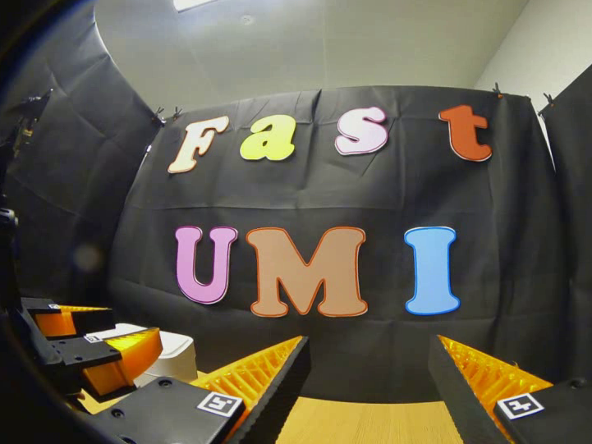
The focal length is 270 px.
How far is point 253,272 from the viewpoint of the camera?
0.826 meters

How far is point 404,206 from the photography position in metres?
0.750

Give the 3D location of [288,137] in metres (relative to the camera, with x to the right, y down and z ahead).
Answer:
(-0.042, -0.369, 1.004)

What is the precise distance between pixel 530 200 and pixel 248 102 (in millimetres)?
1305

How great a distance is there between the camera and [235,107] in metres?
1.227

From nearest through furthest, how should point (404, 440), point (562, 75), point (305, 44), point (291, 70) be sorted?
1. point (404, 440)
2. point (562, 75)
3. point (305, 44)
4. point (291, 70)

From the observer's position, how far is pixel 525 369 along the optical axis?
469mm

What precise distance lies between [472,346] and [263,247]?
27.77 inches

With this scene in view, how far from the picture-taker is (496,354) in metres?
0.526

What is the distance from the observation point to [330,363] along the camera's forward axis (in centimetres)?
68.0

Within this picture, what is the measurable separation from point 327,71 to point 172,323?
7.524ft

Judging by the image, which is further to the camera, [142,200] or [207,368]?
[142,200]

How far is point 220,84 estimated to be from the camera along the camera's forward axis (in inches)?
89.68

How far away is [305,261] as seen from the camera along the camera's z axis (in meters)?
0.775

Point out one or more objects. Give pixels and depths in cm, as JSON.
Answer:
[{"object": "bin", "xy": [176, 360], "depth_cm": 39.3}]

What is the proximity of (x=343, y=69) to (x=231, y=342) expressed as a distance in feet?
7.571

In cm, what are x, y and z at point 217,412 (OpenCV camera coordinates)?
(-3.3, 7.0, 6.7)

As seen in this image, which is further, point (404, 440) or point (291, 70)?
point (291, 70)
